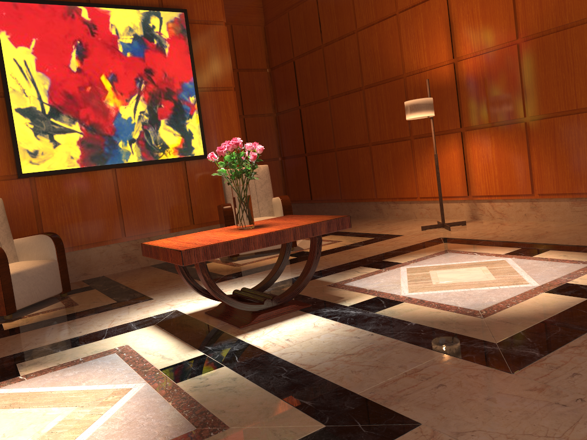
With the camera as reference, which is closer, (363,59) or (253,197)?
(253,197)

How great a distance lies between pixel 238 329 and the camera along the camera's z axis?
295 centimetres

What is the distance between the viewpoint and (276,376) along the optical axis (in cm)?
222

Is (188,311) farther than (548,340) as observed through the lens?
Yes

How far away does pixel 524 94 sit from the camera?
5233 mm

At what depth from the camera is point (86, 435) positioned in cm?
190

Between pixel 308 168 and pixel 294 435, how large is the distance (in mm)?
7033

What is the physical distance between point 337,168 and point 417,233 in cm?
263

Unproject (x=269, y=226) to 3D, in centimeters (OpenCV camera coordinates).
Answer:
(-16, 17, 328)

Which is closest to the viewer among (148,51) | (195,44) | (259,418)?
(259,418)

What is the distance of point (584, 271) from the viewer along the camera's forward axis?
3.22m

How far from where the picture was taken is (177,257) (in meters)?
2.73

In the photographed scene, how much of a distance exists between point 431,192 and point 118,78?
12.9 ft

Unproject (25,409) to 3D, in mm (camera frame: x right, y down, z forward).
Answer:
(-1169, 915, 2215)

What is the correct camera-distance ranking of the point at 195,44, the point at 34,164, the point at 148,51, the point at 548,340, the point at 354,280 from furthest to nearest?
the point at 195,44
the point at 148,51
the point at 34,164
the point at 354,280
the point at 548,340

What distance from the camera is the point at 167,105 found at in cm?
576

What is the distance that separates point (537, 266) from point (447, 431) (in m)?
2.26

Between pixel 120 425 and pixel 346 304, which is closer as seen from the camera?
pixel 120 425

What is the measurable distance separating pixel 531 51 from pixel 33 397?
5108 mm

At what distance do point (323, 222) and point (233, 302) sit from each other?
74cm

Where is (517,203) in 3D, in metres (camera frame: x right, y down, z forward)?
(2.43, 0.04, 5.51)

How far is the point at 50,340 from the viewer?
3232 millimetres

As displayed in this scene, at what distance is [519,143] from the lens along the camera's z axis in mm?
5333
